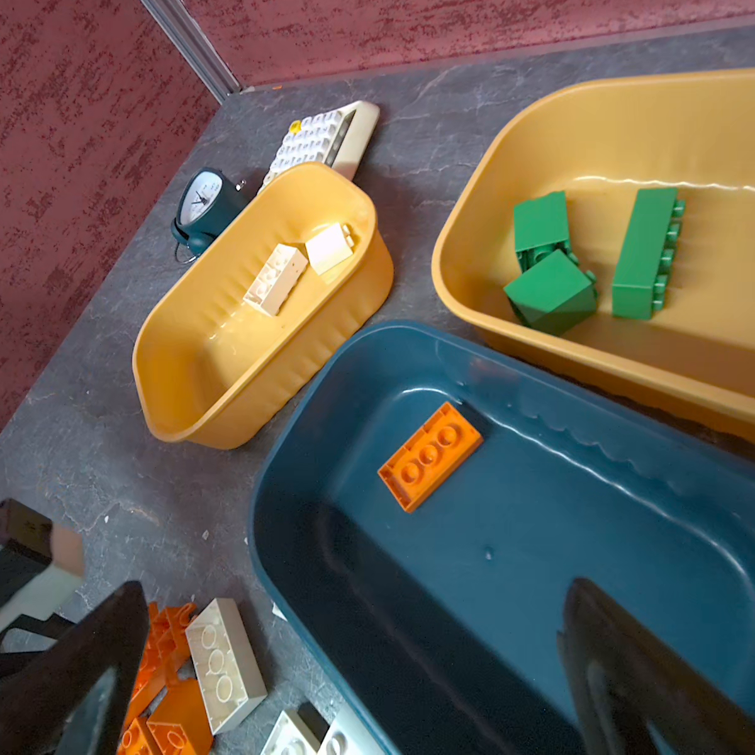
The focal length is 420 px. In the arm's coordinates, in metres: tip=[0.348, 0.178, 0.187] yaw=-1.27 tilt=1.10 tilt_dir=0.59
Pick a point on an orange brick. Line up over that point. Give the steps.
Orange brick: pixel (440, 447)
Where the gripper would land: (506, 639)
Error right in the image ≈ -0.020 m
Error up in the image ≈ 0.098 m
Image right, in the arm's axes = (cos(yaw), sin(yaw)) = (cos(-1.27), sin(-1.27)) = (0.296, -0.955)
Image up, in the arm's axes = (-sin(yaw), cos(yaw)) = (0.955, 0.296)
Move = error right × image right + error up × image up = -0.020 × (0.296, -0.955) + 0.098 × (0.955, 0.296) = (0.088, 0.048) m
Target = tip + move = (0.348, 0.178) + (0.088, 0.048) = (0.436, 0.226) m
Distance to move = √(0.088² + 0.048²) = 0.100 m
Lined up to begin with (within 0.02 m)? 0.100 ≥ 0.02, so no
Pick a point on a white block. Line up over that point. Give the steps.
White block: pixel (222, 654)
Where the gripper would land: (506, 639)
Error right in the image ≈ -0.178 m
Error up in the image ≈ -0.008 m
Image right, in the arm's axes = (cos(yaw), sin(yaw)) = (cos(-1.27), sin(-1.27)) = (0.296, -0.955)
Image up, in the arm's axes = (-sin(yaw), cos(yaw)) = (0.955, 0.296)
Move = error right × image right + error up × image up = -0.178 × (0.296, -0.955) + (-0.008) × (0.955, 0.296) = (-0.060, 0.168) m
Target = tip + move = (0.348, 0.178) + (-0.060, 0.168) = (0.288, 0.346) m
Distance to move = √((-0.060)² + 0.168²) = 0.178 m
Lined up to begin with (within 0.02 m)? 0.178 ≥ 0.02, so no
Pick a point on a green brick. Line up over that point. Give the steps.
Green brick: pixel (654, 229)
Where the gripper would land: (506, 639)
Error right in the image ≈ 0.121 m
Error up in the image ≈ 0.181 m
Image right, in the arm's axes = (cos(yaw), sin(yaw)) = (cos(-1.27), sin(-1.27)) = (0.296, -0.955)
Image up, in the arm's axes = (-sin(yaw), cos(yaw)) = (0.955, 0.296)
Move = error right × image right + error up × image up = 0.121 × (0.296, -0.955) + 0.181 × (0.955, 0.296) = (0.209, -0.062) m
Target = tip + move = (0.348, 0.178) + (0.209, -0.062) = (0.557, 0.116) m
Distance to move = √(0.209² + (-0.062)²) = 0.218 m
Lined up to begin with (within 0.02 m)? 0.218 ≥ 0.02, so no
